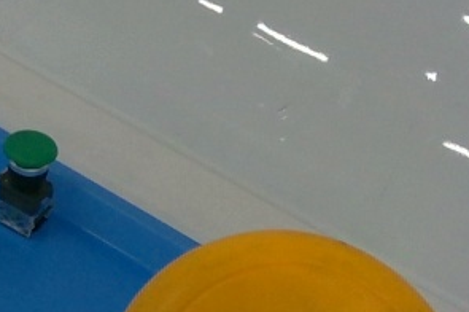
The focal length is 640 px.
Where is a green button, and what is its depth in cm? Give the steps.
Position in the image: (29, 150)
Edge pixels: (3, 150), (58, 150)
Span in the image = 58 - 3 = 55 px
Real span ≈ 3.7 cm
Distance = focal length × real span / span in the image = 640 × 3.7 / 55 = 43.1 cm
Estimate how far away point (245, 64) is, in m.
0.591
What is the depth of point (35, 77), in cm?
64.6
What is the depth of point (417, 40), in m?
0.538
